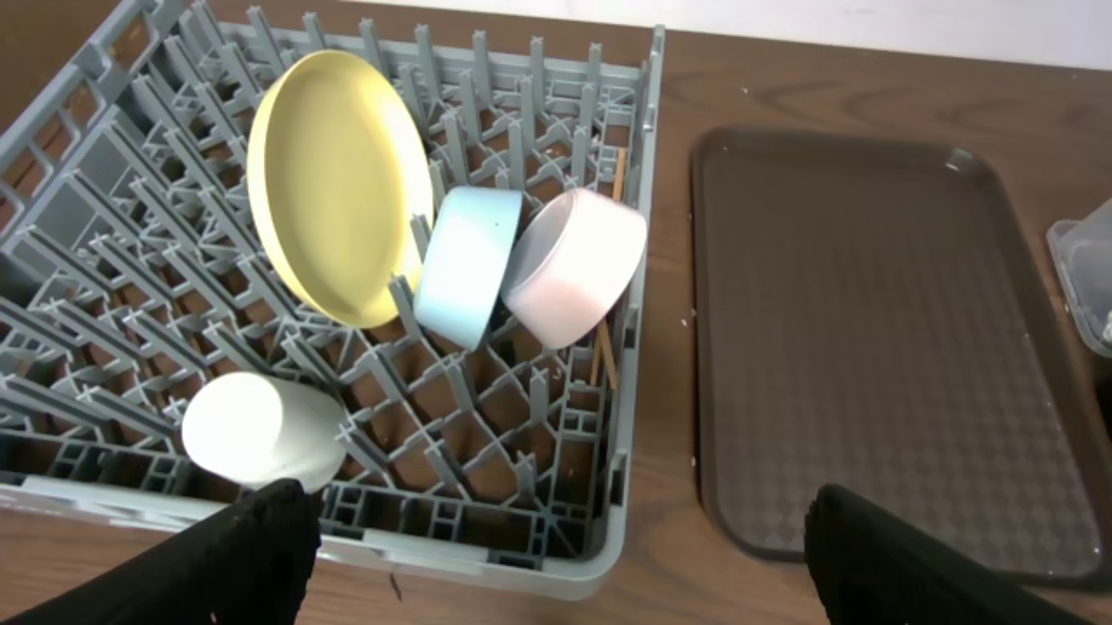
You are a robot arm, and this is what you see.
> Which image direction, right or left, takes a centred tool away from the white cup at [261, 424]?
right
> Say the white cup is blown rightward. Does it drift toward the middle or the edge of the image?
the middle
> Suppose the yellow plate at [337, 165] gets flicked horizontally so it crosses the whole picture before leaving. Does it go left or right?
right
